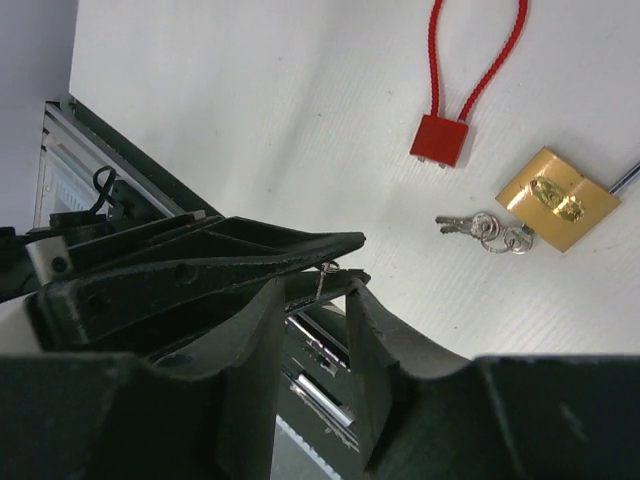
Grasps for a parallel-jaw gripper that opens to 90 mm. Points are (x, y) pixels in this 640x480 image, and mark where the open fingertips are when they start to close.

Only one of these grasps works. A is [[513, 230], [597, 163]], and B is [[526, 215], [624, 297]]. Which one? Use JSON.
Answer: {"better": "A", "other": "finger_hits_object"}

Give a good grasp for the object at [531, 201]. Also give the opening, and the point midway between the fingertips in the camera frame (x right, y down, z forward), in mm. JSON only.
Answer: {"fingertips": [[517, 235], [596, 158]], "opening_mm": 67, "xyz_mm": [157, -28, 259]}

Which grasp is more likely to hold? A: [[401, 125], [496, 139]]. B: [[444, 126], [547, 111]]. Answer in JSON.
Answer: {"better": "A", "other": "finger_hits_object"}

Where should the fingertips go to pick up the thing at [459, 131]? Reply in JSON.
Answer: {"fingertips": [[398, 116], [497, 156]]}

